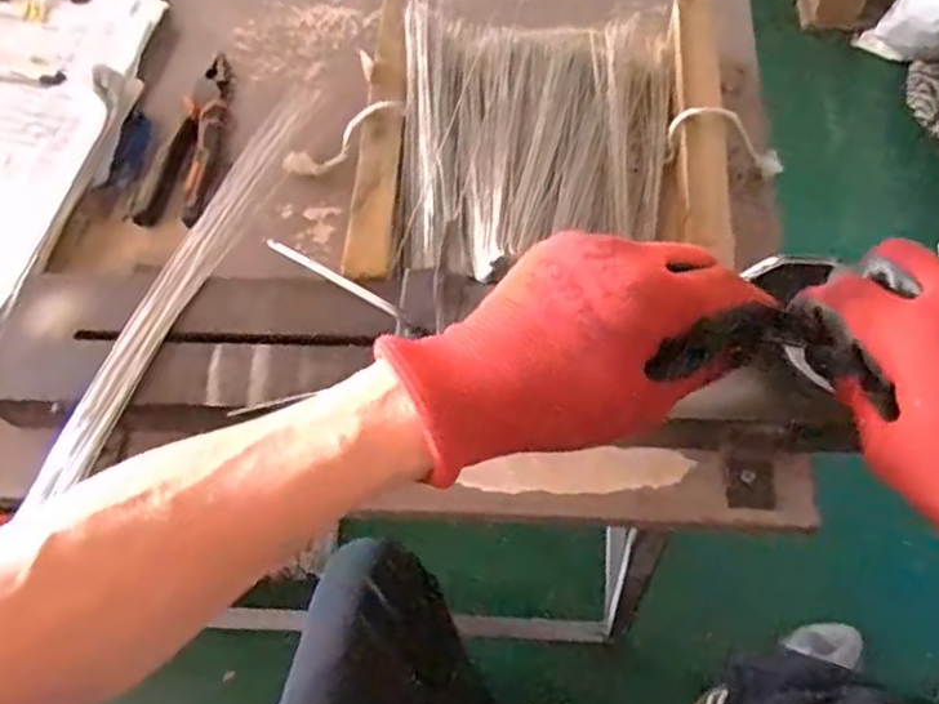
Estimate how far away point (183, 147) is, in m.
0.670
